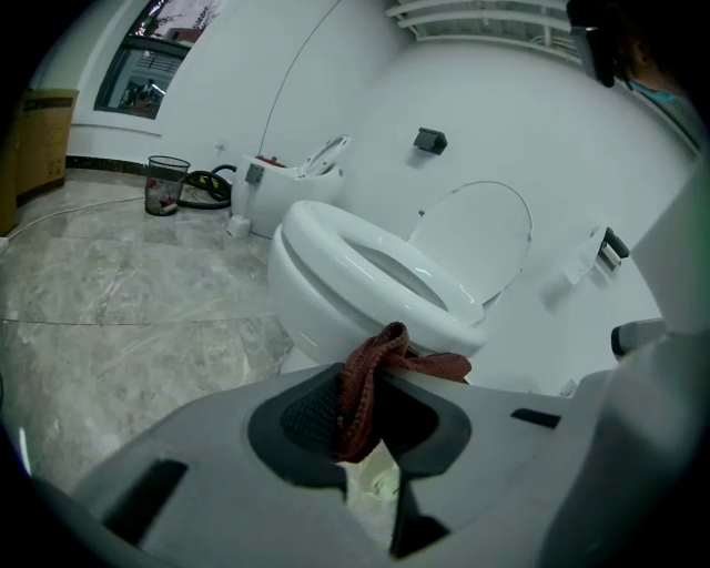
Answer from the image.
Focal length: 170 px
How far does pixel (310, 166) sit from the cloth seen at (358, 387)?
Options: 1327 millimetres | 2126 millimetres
1327 millimetres
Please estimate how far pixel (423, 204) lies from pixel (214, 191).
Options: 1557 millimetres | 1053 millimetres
1557 millimetres
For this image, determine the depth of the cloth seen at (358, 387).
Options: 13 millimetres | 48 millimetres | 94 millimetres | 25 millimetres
94 millimetres
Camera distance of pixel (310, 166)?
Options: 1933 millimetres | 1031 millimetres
1031 millimetres
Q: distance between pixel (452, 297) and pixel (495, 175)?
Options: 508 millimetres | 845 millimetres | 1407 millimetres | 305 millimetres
845 millimetres
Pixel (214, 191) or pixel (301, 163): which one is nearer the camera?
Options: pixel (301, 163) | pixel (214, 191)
pixel (214, 191)
